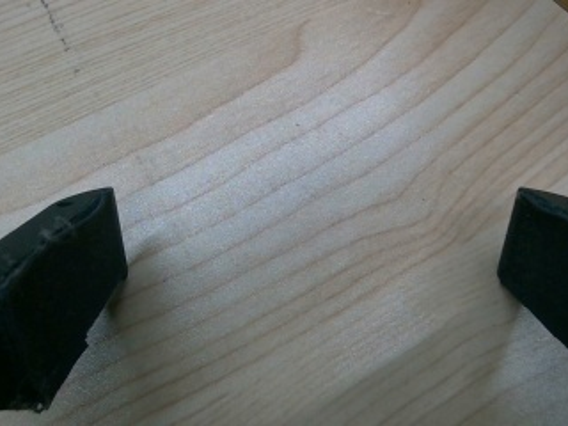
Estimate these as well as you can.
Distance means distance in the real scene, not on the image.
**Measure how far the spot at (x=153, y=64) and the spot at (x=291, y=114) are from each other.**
Between the spot at (x=153, y=64) and the spot at (x=291, y=114), the distance is 4.7 cm.

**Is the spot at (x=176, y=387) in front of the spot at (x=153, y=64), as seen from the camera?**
yes

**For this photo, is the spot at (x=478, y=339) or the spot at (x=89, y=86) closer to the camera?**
Of the two, the spot at (x=478, y=339) and the spot at (x=89, y=86), the one nearest the camera is the spot at (x=478, y=339).

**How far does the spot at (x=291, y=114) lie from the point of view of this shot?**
Seen from the camera, the spot at (x=291, y=114) lies at a depth of 11.3 cm.

